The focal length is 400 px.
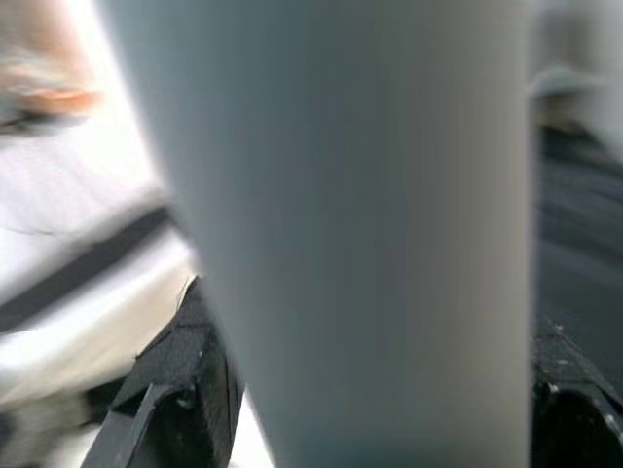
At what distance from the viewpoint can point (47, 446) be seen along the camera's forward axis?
28.5 centimetres

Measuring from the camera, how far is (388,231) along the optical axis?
0.05m

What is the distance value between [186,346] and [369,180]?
0.140 feet

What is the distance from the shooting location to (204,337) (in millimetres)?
66

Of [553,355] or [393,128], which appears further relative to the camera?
[553,355]

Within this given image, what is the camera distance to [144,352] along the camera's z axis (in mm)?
67

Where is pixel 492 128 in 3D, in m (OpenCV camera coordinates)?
(0.020, -0.012, 0.044)

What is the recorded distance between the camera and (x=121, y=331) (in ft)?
1.30

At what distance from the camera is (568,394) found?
0.194 ft

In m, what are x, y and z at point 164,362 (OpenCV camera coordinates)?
(-0.024, 0.021, 0.064)

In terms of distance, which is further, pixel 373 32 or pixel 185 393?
pixel 185 393

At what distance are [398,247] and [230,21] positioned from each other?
31 millimetres

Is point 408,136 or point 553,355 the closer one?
point 408,136

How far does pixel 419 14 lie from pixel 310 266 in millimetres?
30

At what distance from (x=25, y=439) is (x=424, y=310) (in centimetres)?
35.7

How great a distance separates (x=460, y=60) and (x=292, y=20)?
1.8cm

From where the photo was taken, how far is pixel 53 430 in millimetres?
295

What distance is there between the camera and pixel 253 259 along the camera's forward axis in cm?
5.2

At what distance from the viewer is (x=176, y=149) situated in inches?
1.96

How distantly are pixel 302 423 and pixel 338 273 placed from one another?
26 mm

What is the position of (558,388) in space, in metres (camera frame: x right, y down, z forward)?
(0.037, 0.024, 0.060)
